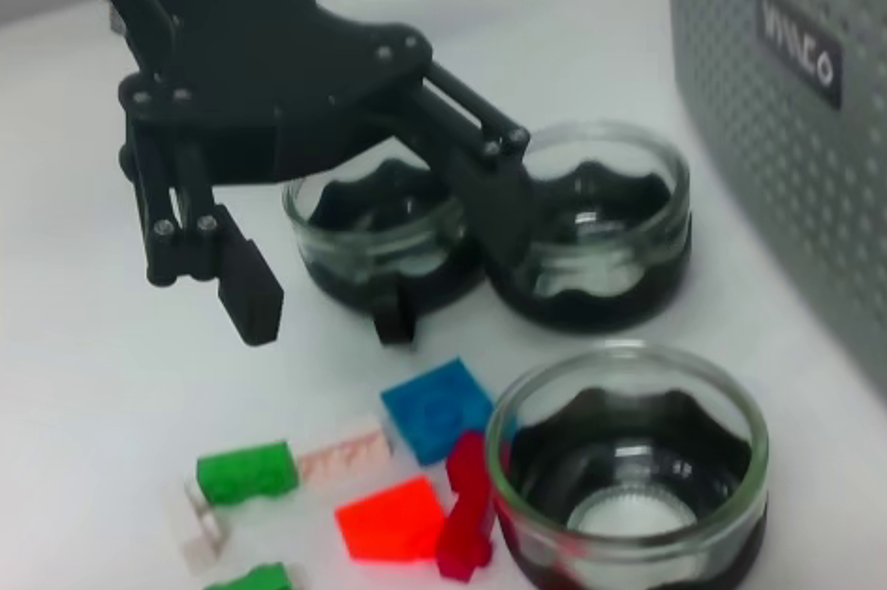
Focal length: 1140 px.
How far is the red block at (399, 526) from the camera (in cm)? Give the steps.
True span ≈ 3.2 cm
Edge pixels: (348, 547), (443, 510)
Apparent span = √((443 − 348)² + (547 − 510)²) = 102 px
Depth = focal length × true span ÷ apparent span = 1140 × 3.2 ÷ 102 = 35.8 cm
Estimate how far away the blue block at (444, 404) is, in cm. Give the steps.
True span ≈ 3.2 cm
Edge pixels: (400, 433), (478, 384)
Apparent span = √((478 − 400)² + (433 − 384)²) = 92 px
Depth = focal length × true span ÷ apparent span = 1140 × 3.2 ÷ 92 = 39.7 cm
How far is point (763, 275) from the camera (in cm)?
40.9
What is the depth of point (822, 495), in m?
0.336
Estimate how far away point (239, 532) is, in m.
0.375
